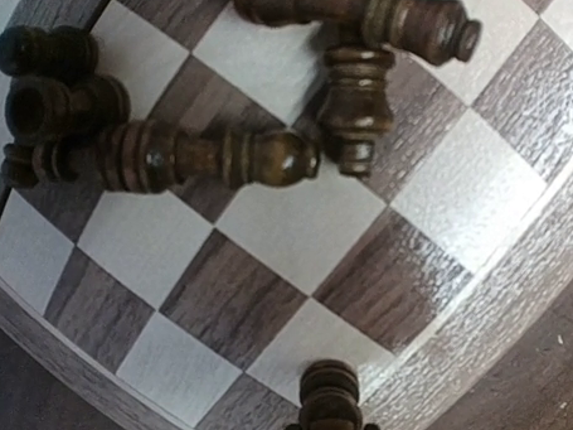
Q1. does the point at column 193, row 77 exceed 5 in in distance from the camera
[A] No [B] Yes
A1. A

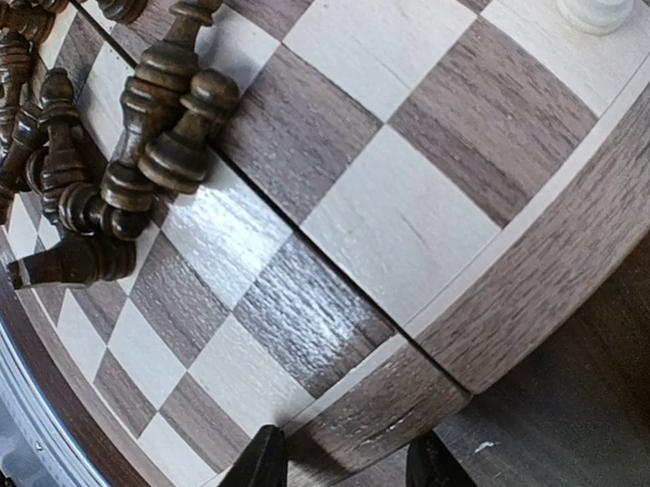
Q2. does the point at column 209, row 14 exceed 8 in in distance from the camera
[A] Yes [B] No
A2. B

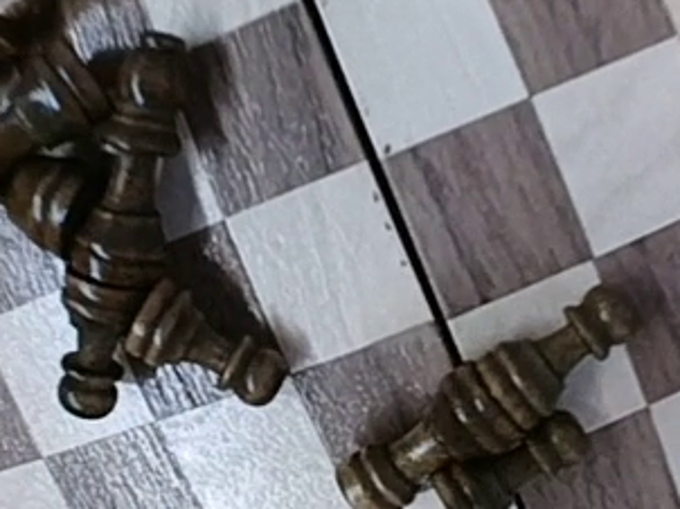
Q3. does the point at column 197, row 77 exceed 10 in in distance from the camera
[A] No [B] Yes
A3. A

